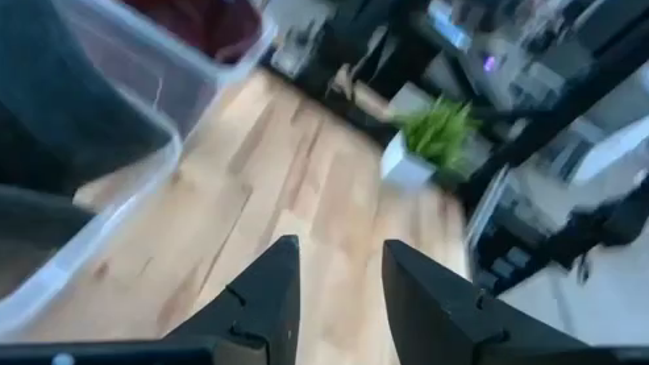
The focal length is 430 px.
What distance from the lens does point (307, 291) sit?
0.488m

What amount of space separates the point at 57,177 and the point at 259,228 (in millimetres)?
255

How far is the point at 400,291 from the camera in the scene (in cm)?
9.3

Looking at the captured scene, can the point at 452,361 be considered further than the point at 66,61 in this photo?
No

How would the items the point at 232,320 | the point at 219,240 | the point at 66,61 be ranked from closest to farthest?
the point at 232,320 → the point at 66,61 → the point at 219,240

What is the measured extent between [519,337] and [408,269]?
0.095 feet

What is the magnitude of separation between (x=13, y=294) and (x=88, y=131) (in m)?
0.112

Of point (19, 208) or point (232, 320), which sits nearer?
point (232, 320)

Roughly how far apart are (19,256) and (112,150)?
0.137 metres

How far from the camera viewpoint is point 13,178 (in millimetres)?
271

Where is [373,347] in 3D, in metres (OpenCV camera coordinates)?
(0.055, 0.189, 0.491)

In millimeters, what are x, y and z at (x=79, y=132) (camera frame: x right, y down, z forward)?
(-154, -32, 262)

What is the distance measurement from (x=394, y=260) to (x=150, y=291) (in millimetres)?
342

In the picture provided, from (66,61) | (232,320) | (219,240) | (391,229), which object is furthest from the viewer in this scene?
(391,229)

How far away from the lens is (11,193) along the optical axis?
0.243 metres

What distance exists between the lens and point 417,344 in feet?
0.274

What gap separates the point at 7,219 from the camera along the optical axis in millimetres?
255

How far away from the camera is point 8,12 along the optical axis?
0.718ft

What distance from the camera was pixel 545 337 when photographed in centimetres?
6.4

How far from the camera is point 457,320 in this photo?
6.8 cm

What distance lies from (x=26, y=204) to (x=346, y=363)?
0.338m

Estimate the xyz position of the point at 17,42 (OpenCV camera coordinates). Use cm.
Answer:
(-16.8, -7.7, 22.5)

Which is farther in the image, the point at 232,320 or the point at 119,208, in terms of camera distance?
the point at 119,208
